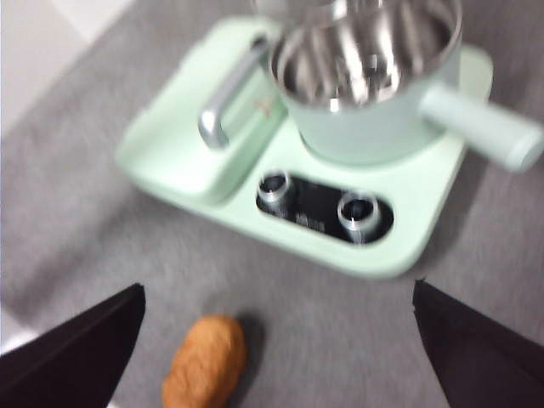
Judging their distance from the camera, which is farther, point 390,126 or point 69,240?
point 69,240

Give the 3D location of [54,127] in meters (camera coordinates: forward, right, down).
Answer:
(0.720, -0.418, -0.142)

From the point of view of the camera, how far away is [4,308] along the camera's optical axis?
0.512 m

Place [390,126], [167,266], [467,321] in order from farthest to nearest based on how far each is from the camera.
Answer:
1. [167,266]
2. [390,126]
3. [467,321]

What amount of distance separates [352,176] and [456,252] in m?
0.112

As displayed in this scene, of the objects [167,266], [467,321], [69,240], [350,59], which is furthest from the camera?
[69,240]

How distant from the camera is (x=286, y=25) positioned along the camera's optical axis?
0.350 m

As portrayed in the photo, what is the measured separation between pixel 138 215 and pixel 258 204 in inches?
8.67

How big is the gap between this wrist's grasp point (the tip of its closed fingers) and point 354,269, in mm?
197

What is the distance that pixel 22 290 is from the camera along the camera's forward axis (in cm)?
51.7

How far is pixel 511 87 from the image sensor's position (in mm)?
399

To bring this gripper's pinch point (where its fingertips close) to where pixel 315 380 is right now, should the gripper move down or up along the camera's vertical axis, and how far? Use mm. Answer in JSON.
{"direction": "down", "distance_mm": 120}

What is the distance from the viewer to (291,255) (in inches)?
15.48

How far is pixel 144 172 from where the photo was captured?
1.364 feet

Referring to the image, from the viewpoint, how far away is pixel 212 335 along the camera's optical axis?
1.088 feet

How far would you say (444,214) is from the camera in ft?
1.170

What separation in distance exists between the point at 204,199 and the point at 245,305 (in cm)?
11.4

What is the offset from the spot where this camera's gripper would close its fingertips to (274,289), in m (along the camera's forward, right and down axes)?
(0.258, -0.005, 0.057)

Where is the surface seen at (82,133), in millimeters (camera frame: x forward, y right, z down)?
(671, -342, -120)

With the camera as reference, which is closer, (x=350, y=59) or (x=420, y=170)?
(x=420, y=170)

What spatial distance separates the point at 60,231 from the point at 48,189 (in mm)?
107

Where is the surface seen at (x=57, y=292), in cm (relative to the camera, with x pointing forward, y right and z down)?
(49.0, -28.2, 11.5)

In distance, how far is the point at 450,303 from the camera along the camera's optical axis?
0.343ft

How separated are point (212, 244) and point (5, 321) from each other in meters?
0.304

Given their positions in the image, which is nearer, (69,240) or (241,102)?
(241,102)

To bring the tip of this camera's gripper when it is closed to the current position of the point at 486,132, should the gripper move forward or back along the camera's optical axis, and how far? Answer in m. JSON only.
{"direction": "forward", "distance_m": 0.127}

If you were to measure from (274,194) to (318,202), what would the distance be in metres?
0.041
